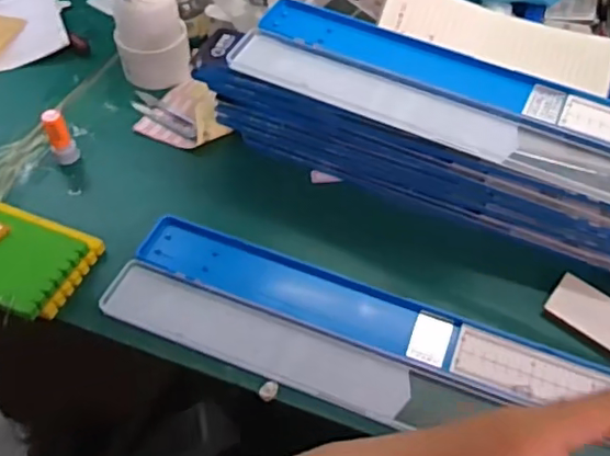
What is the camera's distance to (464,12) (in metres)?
0.670

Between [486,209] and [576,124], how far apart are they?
12.0 centimetres

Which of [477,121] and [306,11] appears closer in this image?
[477,121]

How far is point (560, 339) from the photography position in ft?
1.817

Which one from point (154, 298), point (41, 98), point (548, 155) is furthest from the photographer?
point (41, 98)

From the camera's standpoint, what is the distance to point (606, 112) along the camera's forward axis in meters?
0.533

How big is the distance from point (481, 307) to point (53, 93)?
0.526 m

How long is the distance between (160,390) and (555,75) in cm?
53.9

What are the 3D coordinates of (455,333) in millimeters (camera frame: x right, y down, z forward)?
(129, 90, 554)

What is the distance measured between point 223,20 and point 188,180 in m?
0.208

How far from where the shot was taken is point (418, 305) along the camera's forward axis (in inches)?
22.49

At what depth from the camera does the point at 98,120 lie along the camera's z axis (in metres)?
0.711

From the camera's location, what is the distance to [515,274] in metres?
0.614

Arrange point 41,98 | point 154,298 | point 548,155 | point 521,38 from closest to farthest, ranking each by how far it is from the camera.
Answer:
point 548,155, point 154,298, point 521,38, point 41,98

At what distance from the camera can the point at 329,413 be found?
1.722 ft

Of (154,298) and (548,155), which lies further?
(154,298)

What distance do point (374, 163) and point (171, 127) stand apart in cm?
23.2

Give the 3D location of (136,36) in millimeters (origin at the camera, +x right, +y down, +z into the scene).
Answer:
(-181, -207, 701)

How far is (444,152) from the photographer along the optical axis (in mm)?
565

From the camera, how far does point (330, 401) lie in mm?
526

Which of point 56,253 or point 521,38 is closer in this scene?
point 56,253

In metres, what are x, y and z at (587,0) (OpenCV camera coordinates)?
(0.316, -0.254, 0.683)

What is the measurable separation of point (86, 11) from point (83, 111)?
0.599 ft
